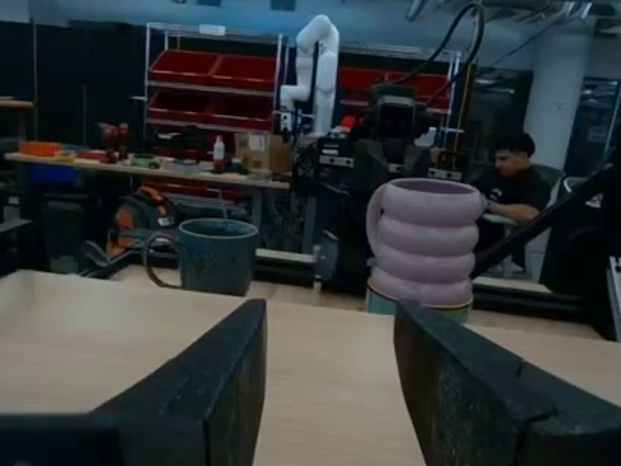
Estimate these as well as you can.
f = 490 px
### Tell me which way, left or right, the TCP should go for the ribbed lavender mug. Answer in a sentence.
To bring the tool in line with the ribbed lavender mug, nudge it right.

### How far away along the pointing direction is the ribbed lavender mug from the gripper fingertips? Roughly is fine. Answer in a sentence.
In the pointing direction, the distance still to close between the jaws and the ribbed lavender mug is 30cm.

